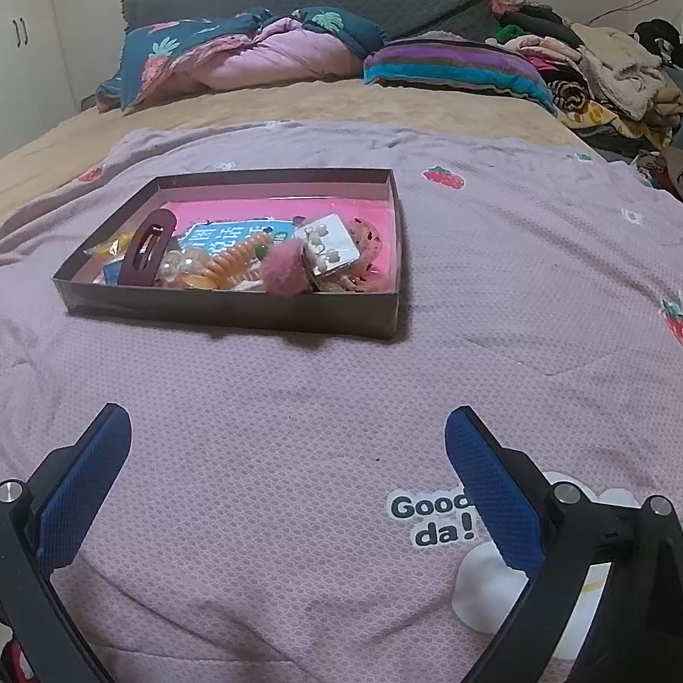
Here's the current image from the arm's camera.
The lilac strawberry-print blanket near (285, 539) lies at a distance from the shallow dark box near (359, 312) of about 15 cm.
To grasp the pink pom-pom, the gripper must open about 3 cm.
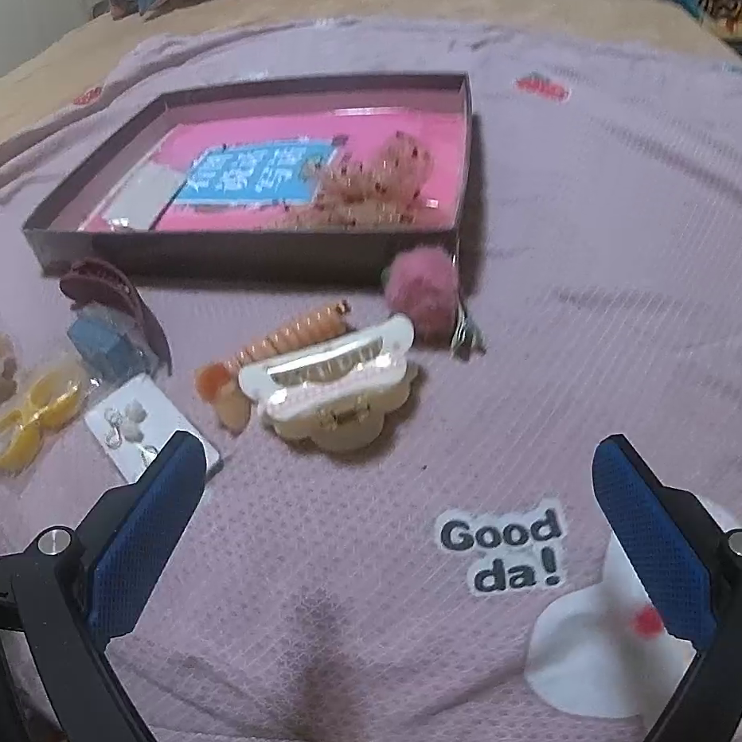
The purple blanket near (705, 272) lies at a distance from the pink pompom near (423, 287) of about 17 cm.
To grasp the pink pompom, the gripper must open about 3 cm.
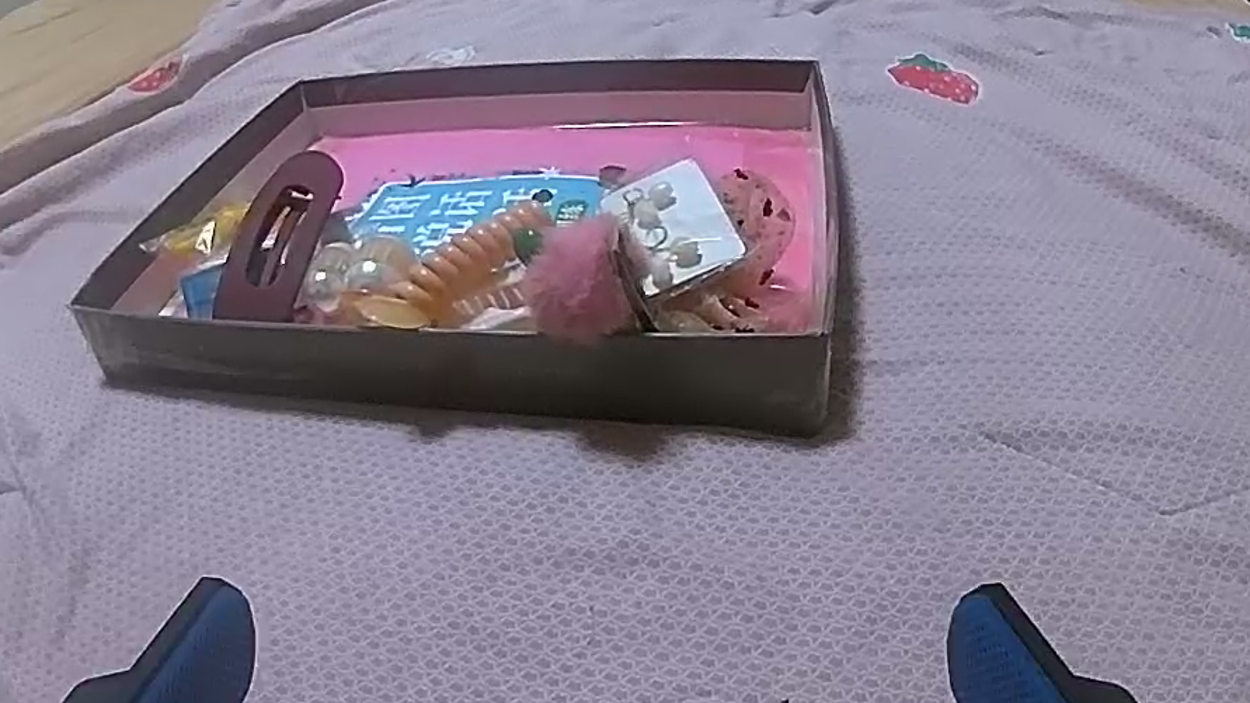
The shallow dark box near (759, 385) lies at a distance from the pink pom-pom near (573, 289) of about 7 cm.
